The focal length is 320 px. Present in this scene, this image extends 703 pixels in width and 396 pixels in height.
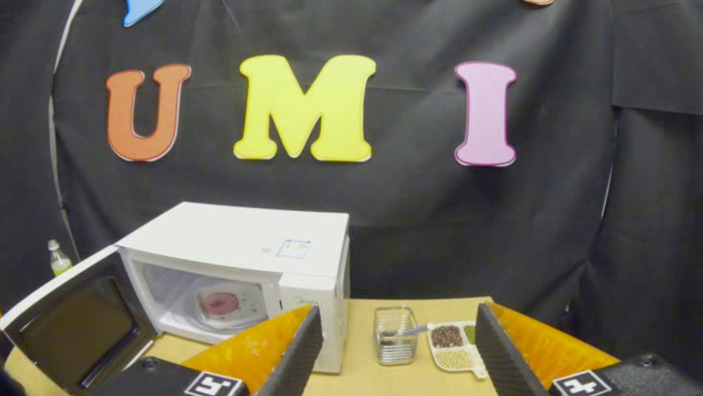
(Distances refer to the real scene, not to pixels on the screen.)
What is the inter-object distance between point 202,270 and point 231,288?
0.776ft

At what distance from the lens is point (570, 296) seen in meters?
0.866

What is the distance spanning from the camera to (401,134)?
764 mm

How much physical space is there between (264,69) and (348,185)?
0.409 meters

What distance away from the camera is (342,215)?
0.707 meters

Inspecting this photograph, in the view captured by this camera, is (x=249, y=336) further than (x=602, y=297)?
No

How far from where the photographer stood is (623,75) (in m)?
0.597

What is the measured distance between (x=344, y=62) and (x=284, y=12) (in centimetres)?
24.0

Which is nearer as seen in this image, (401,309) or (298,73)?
(401,309)

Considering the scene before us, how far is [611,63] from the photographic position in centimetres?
62.7

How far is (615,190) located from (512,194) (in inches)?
14.47

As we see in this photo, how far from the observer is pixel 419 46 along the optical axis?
705 mm

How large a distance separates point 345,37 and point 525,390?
84.0 centimetres

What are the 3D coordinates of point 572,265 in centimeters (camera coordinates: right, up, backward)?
(72.6, -26.4, -82.7)

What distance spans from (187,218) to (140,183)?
0.348 metres

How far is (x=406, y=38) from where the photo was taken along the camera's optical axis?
70.2cm

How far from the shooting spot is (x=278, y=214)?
2.282ft

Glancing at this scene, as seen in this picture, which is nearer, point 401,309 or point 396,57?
point 401,309

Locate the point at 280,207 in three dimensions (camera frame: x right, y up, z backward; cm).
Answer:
(-19.1, -3.0, -82.4)

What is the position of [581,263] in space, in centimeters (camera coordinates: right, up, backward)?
(76.8, -26.0, -82.2)

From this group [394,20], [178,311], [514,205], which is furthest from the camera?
[514,205]

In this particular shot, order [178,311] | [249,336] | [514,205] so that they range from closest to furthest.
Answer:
[249,336] → [178,311] → [514,205]

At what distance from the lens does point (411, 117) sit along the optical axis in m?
0.751
